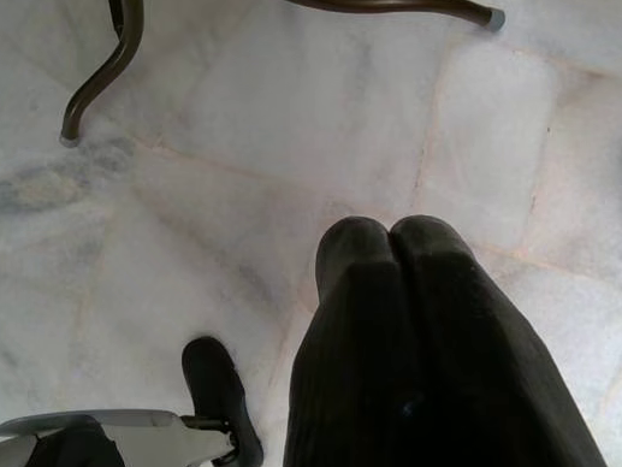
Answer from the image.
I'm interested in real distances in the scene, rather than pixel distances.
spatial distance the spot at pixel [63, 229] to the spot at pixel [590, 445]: 79.1 centimetres
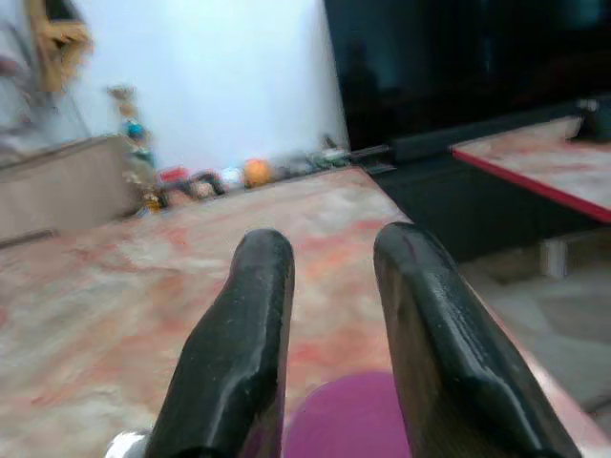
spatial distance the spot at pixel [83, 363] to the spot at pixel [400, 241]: 41.4 centimetres
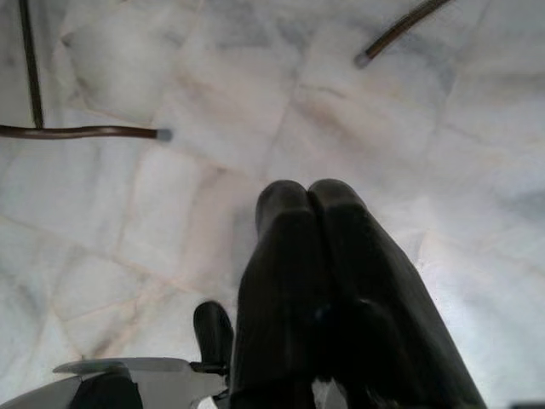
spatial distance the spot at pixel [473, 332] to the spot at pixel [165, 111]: 73.1 centimetres
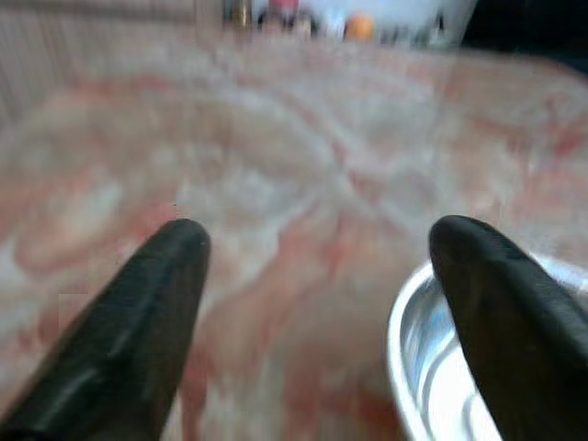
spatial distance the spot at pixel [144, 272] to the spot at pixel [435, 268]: 7.2 centimetres
